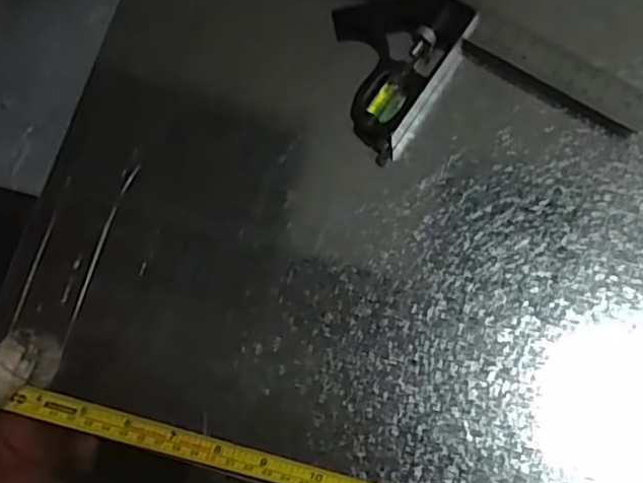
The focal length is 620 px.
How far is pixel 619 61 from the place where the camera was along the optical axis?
0.352m

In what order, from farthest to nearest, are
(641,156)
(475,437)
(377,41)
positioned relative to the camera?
(377,41), (641,156), (475,437)

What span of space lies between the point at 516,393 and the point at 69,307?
0.816 ft

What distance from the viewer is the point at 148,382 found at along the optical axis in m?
0.347

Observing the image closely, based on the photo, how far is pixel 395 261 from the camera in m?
0.343

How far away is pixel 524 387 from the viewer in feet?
1.021

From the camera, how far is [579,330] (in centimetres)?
31.6

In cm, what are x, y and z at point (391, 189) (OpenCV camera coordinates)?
(4.2, -2.9, 35.6)

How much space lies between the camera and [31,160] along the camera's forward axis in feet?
1.285

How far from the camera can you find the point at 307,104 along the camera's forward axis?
38.0 centimetres

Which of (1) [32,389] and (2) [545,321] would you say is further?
(1) [32,389]

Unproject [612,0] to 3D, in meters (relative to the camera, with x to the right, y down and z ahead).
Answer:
(0.176, -0.144, 0.370)

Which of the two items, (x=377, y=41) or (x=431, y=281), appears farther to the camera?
(x=377, y=41)

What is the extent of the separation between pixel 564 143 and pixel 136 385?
0.274m

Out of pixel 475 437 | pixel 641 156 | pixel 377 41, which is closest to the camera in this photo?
pixel 475 437

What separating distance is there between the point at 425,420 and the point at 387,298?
69 millimetres

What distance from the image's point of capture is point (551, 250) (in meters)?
0.332

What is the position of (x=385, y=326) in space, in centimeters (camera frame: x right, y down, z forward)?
(3.6, 4.7, 33.3)

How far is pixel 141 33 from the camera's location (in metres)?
0.405

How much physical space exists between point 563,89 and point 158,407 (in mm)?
287

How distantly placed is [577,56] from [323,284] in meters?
0.198

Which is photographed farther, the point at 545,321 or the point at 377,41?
the point at 377,41

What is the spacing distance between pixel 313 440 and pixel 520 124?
0.213 m
